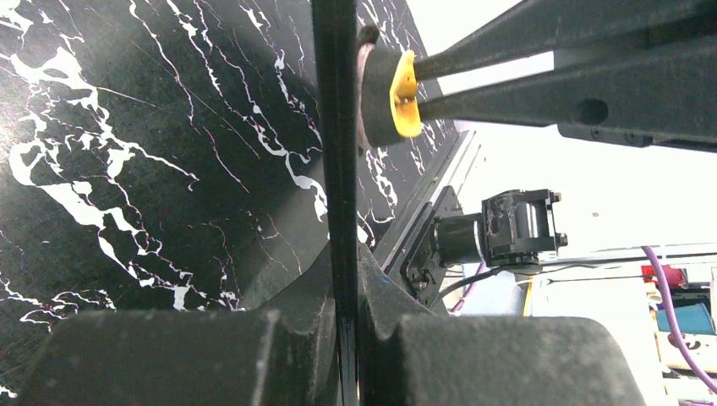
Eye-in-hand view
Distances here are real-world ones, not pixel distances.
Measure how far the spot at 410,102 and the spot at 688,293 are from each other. About 362.2 centimetres.
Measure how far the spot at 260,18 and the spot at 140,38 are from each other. About 11.3 centimetres.
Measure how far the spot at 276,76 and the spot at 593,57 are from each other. About 25.2 centimetres.
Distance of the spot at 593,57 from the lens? About 10.4 centimetres.
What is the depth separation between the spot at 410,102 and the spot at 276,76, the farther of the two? About 17.9 centimetres.
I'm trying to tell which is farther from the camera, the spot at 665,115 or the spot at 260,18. The spot at 260,18.
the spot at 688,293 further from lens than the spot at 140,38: Yes.
